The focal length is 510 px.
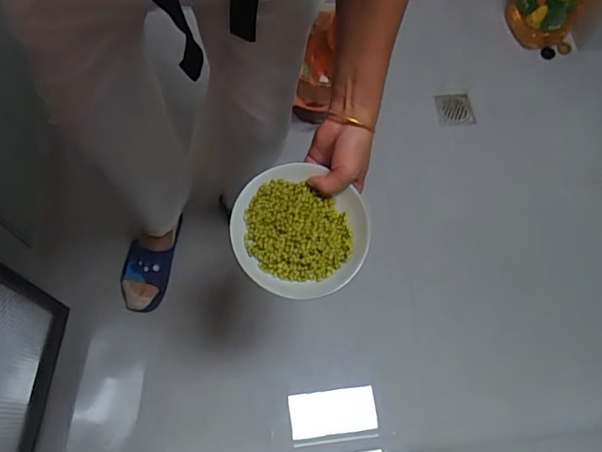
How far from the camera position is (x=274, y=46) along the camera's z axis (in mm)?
662

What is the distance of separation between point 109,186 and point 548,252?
1.078 meters

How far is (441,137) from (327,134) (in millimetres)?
900

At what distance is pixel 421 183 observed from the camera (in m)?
1.356

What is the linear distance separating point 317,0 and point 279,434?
83.1 cm

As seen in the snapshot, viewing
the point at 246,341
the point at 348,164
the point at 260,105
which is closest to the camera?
the point at 348,164

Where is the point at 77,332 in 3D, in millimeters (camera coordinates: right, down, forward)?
(-500, 238, 1132)

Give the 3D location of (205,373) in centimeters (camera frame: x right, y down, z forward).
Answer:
(-21.4, 32.9, 112.9)

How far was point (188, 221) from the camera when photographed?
1.234 meters

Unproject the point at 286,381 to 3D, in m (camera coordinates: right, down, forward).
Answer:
(-0.033, 0.342, 1.115)

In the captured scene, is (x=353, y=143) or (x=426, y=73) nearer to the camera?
(x=353, y=143)

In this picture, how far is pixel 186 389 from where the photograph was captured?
1.120 metres

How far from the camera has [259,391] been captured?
3.619 feet

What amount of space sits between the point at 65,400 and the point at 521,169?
4.014ft

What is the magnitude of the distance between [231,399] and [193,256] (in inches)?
13.57

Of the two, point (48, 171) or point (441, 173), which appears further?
point (441, 173)

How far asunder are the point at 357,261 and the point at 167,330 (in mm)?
743

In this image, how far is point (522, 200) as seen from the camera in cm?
129.3

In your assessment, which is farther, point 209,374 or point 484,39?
point 484,39

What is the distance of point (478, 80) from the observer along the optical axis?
142.2 centimetres

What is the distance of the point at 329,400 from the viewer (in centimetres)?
108.5

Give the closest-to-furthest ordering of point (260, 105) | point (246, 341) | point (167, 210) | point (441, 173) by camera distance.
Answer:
point (260, 105), point (167, 210), point (246, 341), point (441, 173)

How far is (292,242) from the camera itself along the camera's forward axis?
0.576 m
